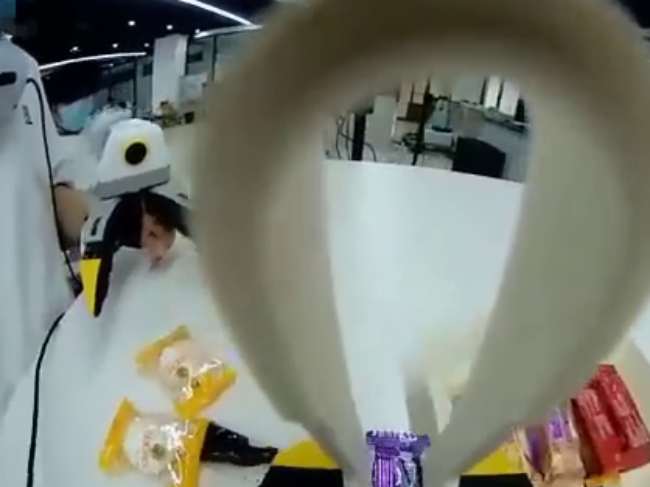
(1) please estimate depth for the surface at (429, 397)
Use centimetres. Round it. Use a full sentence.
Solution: The range from the camera to the surface at (429, 397) is 19 cm.
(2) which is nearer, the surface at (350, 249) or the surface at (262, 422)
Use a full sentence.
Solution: The surface at (350, 249) and the surface at (262, 422) differ in depth, and the closer of them is the surface at (262, 422).
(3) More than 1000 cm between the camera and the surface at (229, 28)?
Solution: No.
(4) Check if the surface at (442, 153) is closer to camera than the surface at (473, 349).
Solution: No.
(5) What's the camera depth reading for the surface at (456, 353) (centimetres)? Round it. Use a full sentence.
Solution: Relative to the camera, the surface at (456, 353) sits at a depth of 22 cm.
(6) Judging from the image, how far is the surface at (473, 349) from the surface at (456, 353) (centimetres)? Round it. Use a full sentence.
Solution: The estimated distance from the surface at (456, 353) to the surface at (473, 349) is 2 cm.
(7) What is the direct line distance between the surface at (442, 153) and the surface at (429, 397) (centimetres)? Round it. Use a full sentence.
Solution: The straight-line distance between the surface at (442, 153) and the surface at (429, 397) is 371 cm.
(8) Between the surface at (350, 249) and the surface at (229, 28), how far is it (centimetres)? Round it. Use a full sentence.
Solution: Measured point to point, the surface at (229, 28) and the surface at (350, 249) are 602 cm apart.
